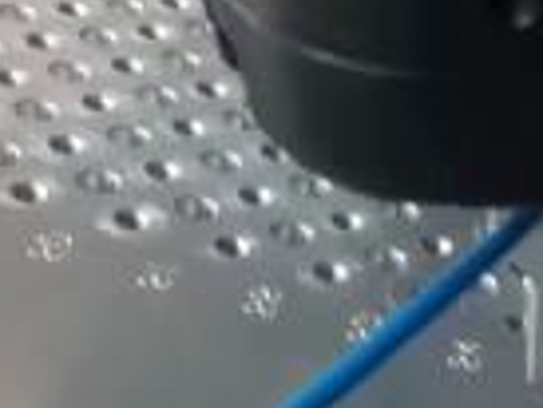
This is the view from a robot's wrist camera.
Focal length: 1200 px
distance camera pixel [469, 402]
Estimated at 8.5 in.
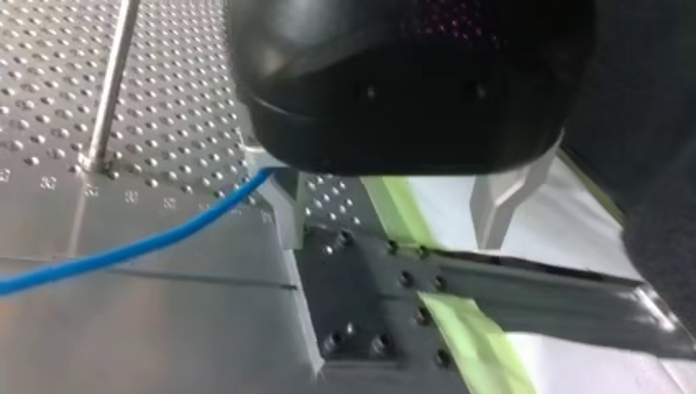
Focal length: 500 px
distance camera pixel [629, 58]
Estimated at 28.5 in.
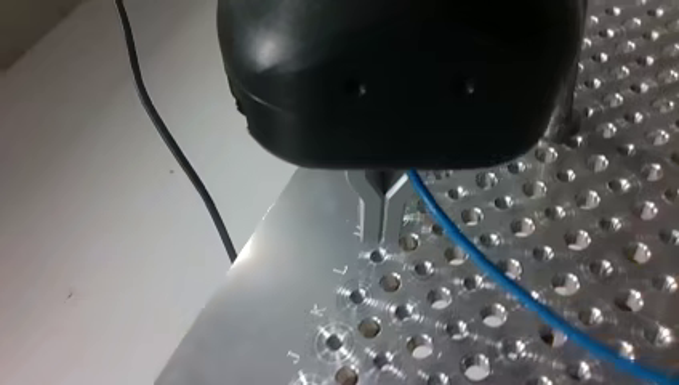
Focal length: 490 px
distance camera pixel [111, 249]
Estimated at 44.5 in.
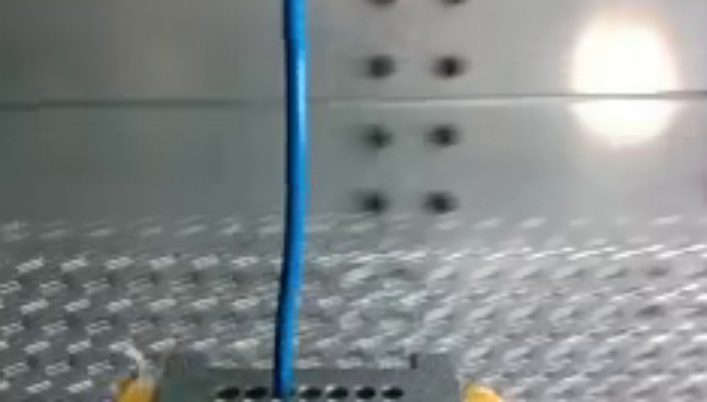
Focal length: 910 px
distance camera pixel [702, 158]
Estimated at 16.9 in.
